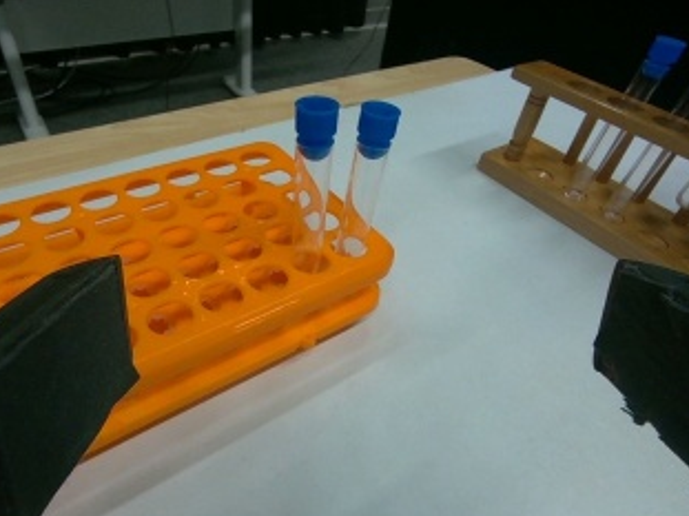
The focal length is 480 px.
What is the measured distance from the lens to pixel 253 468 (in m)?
0.19

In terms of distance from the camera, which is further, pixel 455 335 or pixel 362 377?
pixel 455 335

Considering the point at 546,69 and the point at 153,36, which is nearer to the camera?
the point at 546,69

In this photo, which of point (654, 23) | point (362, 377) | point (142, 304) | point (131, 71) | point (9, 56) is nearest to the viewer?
point (142, 304)

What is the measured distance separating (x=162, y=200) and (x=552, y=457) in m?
0.22

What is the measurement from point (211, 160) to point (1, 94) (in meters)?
1.89

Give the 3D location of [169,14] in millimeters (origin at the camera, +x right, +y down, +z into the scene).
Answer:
(-561, -780, 1501)

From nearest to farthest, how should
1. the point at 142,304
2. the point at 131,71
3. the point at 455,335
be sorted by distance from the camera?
the point at 142,304 < the point at 455,335 < the point at 131,71

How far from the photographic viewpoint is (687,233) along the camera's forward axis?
13.49 inches

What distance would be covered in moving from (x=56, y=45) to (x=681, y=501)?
5.738 feet

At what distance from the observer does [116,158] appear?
0.38m

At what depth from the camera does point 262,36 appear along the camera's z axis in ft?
7.37

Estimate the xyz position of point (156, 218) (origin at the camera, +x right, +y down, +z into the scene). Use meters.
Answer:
(-0.093, -0.020, 0.233)

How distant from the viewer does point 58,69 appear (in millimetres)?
1780

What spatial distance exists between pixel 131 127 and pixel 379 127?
1.041 ft

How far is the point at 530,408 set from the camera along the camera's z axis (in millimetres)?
236

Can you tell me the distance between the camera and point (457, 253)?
317mm

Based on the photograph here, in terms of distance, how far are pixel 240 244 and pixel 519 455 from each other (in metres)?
0.16

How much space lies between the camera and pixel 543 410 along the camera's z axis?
236 mm

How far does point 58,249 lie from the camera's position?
20.9cm

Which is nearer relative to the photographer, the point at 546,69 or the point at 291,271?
the point at 291,271

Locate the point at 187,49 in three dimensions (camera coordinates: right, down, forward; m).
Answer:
(-0.695, -0.918, 2.075)
